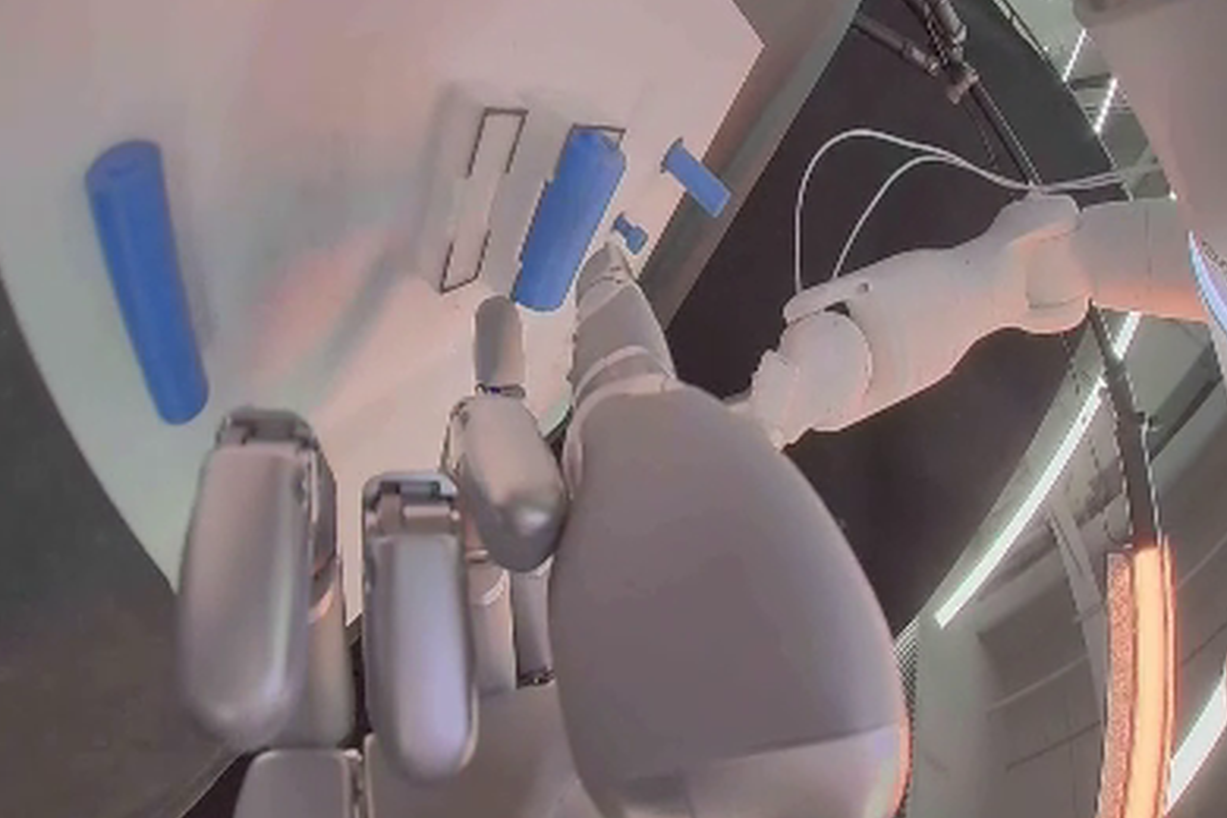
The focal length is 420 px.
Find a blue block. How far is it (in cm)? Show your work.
Position in the image: (571, 212)
Endpoints: (540, 206), (597, 232)
Span in pixels = √((597 − 540)² + (232 − 206)²) = 63 px
Actual span ≈ 2.3 cm
Depth = focal length × actual span ÷ span in pixels = 420 × 2.3 ÷ 63 = 15.3 cm
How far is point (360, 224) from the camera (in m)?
0.106
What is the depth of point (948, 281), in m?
0.305
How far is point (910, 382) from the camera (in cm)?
32.6
